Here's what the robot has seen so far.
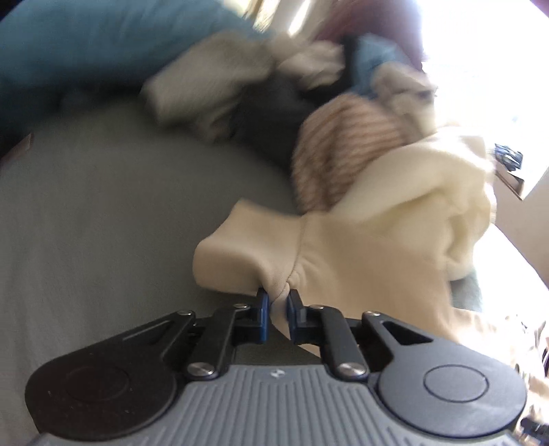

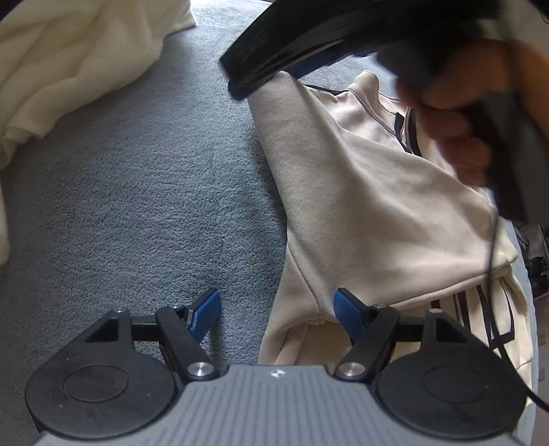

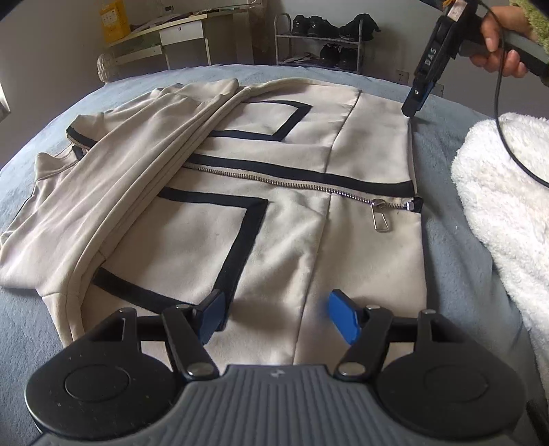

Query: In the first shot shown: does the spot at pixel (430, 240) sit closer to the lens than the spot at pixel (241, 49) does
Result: Yes
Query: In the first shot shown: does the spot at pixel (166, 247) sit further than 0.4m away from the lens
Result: No
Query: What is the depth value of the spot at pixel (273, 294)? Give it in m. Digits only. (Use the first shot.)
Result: 0.144
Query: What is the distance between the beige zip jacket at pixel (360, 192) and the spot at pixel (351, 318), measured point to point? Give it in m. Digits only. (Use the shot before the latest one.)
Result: 0.113
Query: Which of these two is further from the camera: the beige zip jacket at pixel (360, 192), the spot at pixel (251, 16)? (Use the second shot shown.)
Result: spot at pixel (251, 16)
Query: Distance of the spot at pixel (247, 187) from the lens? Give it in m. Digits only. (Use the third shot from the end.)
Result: 0.301
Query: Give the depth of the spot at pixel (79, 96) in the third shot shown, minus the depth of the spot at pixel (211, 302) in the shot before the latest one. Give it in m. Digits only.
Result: 0.895
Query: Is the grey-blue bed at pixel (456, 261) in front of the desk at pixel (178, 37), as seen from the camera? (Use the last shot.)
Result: Yes
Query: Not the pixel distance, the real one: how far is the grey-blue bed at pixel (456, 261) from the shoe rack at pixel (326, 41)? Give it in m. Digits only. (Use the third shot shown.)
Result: 1.397
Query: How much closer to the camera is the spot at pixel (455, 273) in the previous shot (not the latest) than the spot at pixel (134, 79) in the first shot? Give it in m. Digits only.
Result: 0.108
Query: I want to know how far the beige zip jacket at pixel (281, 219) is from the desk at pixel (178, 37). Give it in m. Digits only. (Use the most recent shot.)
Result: 1.329
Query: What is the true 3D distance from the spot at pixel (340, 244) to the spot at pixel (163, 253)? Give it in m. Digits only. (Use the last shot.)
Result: 0.136
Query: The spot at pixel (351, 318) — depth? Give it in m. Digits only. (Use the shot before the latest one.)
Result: 0.108
